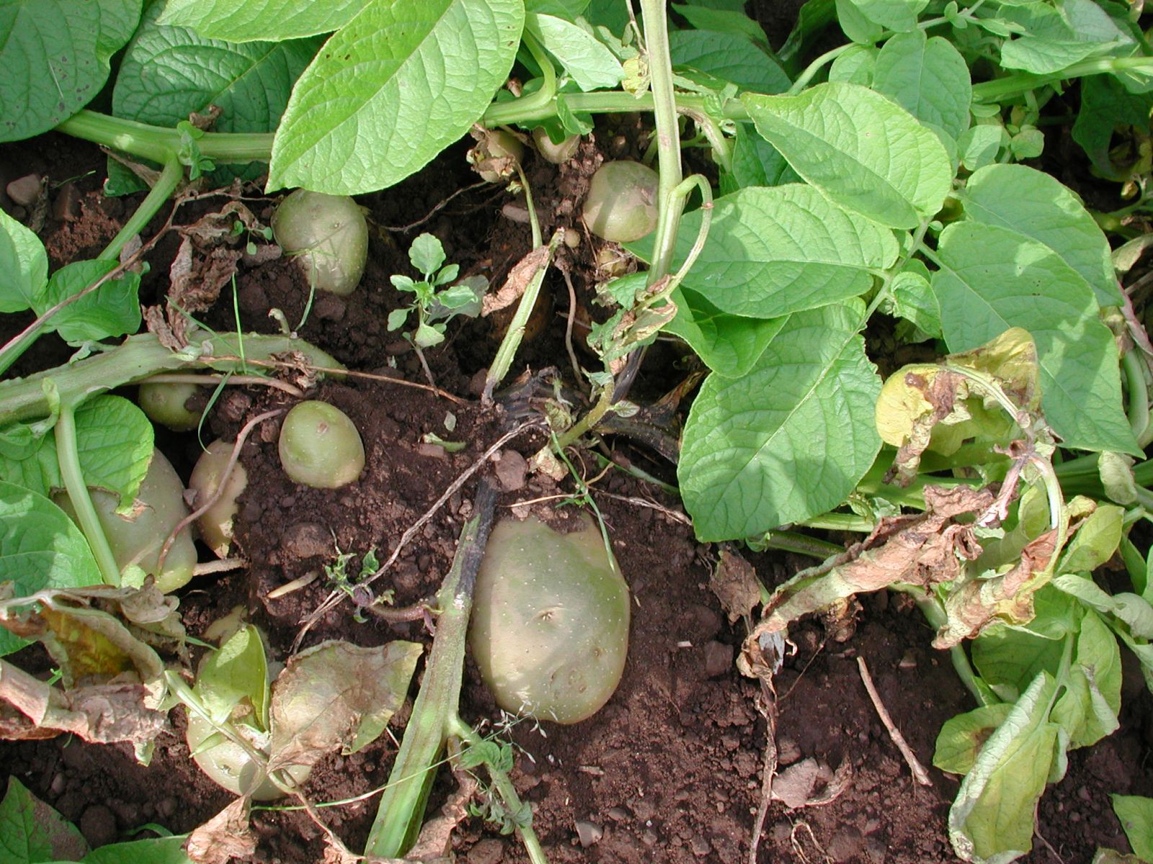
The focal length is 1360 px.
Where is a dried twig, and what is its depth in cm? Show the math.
Position in the image: (414, 529)
Opposite edges: (292, 644), (541, 420)
Size in pixels = √((541 - 292)² + (644 - 420)²) = 335 px
Real size ≈ 14.9 cm
Distance = focal length × real size / size in pixels = 1360 × 14.9 / 335 = 60.5 cm
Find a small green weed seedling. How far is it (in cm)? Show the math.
Position in the image: (432, 294)
Opposite edges: (429, 347), (435, 237)
Size in pixels = √((435 - 429)² + (347 - 237)²) = 110 px
Real size ≈ 4.9 cm
Distance = focal length × real size / size in pixels = 1360 × 4.9 / 110 = 60.6 cm
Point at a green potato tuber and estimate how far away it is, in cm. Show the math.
Position in the image: (550, 620)
Opposite edges: (534, 518), (562, 721)
Size in pixels = √((562 - 534)² + (721 - 518)²) = 205 px
Real size ≈ 9.1 cm
Distance = focal length × real size / size in pixels = 1360 × 9.1 / 205 = 60.4 cm
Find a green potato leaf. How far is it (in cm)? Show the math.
Position in the image: (781, 253)
Opposite edges: (628, 248), (898, 250)
Size in pixels = √((898 - 628)² + (250 - 248)²) = 270 px
Real size ≈ 11.8 cm
Distance = focal length × real size / size in pixels = 1360 × 11.8 / 270 = 59.4 cm
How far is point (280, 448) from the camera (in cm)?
59.9
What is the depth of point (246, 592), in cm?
60.9
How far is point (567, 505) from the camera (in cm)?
63.4
